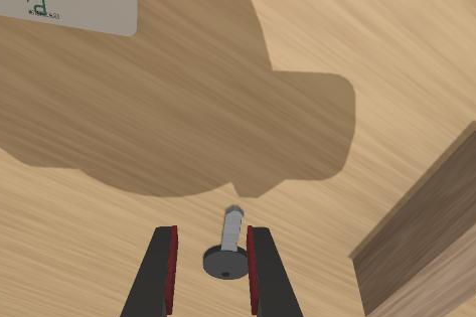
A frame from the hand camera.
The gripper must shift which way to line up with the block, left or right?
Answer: right
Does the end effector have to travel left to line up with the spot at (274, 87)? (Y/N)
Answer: N
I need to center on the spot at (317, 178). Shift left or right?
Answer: right
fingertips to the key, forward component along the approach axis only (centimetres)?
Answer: 1.9
